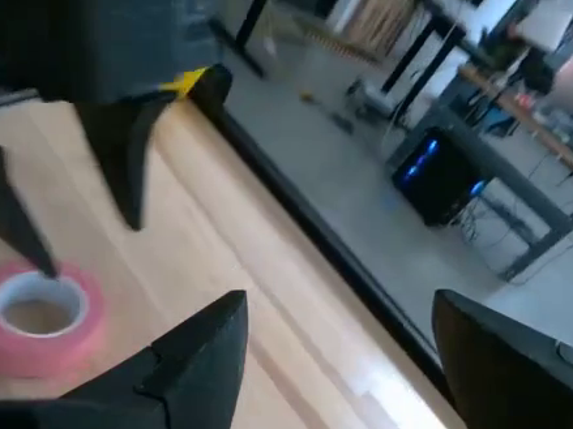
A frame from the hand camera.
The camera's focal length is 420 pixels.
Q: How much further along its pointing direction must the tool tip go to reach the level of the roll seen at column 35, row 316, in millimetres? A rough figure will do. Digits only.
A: 111
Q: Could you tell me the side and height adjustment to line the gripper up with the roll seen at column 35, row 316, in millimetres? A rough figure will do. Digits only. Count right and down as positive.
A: [-166, +72]
